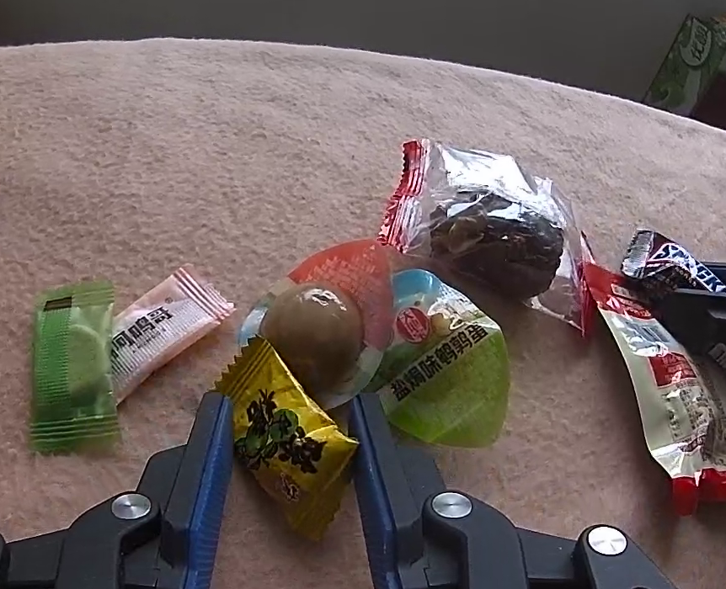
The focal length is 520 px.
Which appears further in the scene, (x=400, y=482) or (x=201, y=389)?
(x=201, y=389)

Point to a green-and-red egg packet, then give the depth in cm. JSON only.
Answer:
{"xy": [445, 381], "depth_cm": 12.4}

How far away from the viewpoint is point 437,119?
220 mm

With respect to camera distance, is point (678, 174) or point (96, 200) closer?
point (96, 200)

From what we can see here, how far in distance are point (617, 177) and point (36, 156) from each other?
0.257m

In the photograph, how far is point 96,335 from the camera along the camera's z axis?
0.386 ft

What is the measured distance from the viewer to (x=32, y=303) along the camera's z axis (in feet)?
0.400

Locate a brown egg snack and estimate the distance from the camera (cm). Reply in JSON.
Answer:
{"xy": [314, 335], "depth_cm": 11.9}

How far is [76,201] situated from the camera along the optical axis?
146 mm

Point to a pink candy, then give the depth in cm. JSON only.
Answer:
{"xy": [162, 335], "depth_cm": 12.7}

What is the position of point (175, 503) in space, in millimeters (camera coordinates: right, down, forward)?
(-29, 35, 75)

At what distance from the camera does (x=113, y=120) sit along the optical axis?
0.171 m

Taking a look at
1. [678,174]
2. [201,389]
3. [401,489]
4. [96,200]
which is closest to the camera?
[401,489]

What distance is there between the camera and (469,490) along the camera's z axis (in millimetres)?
124

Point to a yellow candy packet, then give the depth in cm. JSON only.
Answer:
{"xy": [289, 453], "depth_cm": 10.5}

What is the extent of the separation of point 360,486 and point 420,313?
4.8 centimetres

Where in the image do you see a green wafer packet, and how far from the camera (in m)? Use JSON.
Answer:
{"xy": [72, 368], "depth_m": 0.110}

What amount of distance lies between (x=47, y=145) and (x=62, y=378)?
100 millimetres

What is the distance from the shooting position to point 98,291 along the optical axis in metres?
0.127

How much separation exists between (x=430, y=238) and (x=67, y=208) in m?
0.115

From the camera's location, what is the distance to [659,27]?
0.694m

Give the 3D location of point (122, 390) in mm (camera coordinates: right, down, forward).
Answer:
(-58, 24, 116)

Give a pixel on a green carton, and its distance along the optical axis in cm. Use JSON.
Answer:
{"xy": [697, 57], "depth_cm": 68.2}
